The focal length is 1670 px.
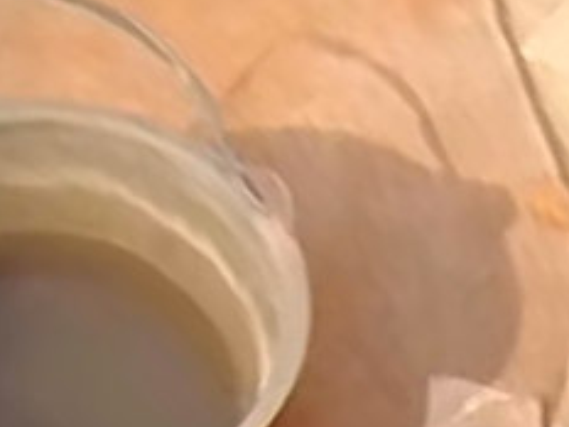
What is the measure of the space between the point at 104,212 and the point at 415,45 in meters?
0.459

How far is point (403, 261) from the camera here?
121.4 centimetres

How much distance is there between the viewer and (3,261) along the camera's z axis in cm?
104.9

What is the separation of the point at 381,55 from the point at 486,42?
9.2cm

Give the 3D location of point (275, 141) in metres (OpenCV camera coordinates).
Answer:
(-0.007, -0.055, 1.270)

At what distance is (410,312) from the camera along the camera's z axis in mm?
1182

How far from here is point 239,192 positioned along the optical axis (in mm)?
970

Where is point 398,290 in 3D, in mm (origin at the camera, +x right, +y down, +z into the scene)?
(80, 55, 1194)

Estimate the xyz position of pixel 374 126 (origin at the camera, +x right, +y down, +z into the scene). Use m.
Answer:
(0.068, -0.067, 1.302)

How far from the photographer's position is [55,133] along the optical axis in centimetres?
100.7

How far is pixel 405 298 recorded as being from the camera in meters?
1.191

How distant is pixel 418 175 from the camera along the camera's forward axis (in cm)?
127.1

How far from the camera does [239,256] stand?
0.989 meters

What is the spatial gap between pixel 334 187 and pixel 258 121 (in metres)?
0.081

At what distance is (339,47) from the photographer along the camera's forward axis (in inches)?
53.53
